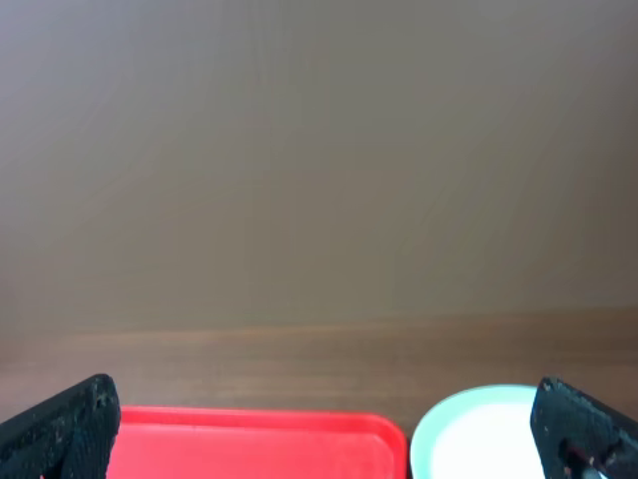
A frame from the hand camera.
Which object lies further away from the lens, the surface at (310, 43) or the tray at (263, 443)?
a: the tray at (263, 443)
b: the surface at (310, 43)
b
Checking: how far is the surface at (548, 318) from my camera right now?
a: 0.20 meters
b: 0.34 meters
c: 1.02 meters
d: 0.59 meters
d
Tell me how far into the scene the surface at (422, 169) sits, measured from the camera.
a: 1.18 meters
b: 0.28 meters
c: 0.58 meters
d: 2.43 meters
c
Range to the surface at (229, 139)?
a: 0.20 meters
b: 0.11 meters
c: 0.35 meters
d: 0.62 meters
d
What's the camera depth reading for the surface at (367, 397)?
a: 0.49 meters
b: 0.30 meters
a
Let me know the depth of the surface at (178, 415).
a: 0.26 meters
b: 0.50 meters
b
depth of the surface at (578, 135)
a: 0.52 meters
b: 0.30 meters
a
